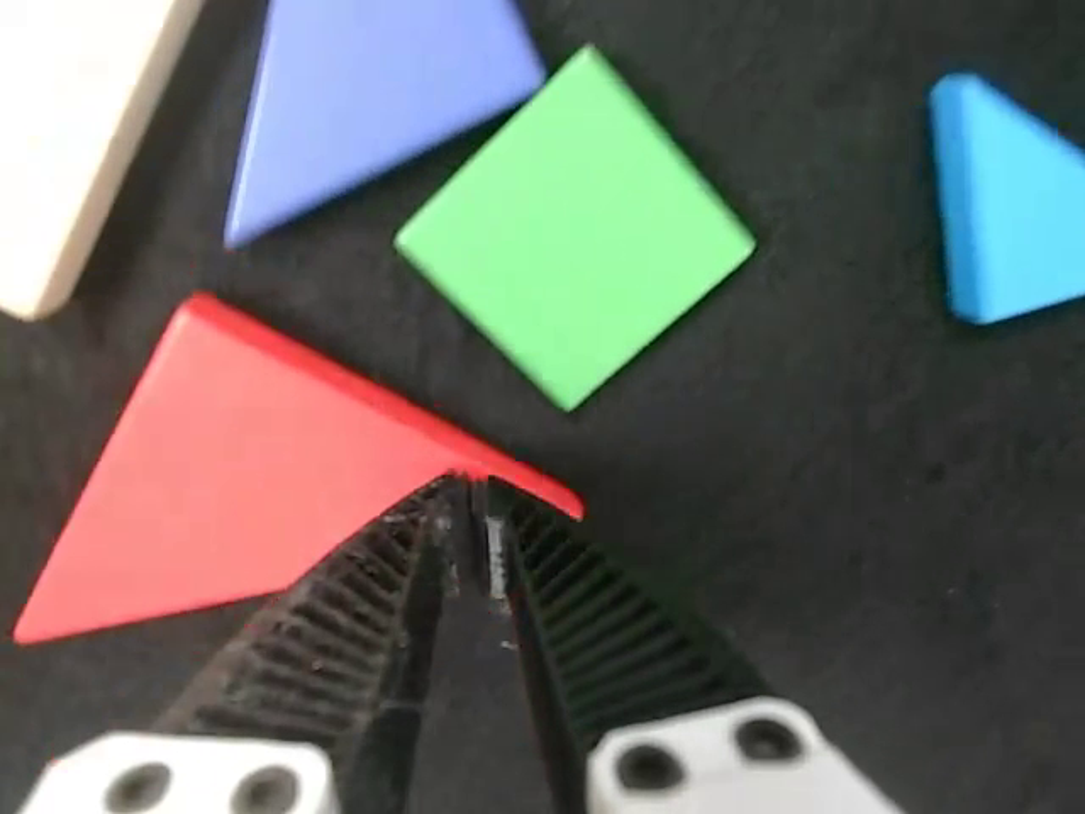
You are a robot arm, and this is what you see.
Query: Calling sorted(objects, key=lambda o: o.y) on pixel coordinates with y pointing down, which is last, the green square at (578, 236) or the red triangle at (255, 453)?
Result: the red triangle
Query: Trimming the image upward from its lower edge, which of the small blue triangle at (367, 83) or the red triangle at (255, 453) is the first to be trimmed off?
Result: the red triangle
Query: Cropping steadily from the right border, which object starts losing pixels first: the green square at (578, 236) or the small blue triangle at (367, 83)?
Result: the green square
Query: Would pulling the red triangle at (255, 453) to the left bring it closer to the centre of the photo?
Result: no
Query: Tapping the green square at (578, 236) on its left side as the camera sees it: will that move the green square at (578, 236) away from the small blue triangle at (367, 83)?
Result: yes
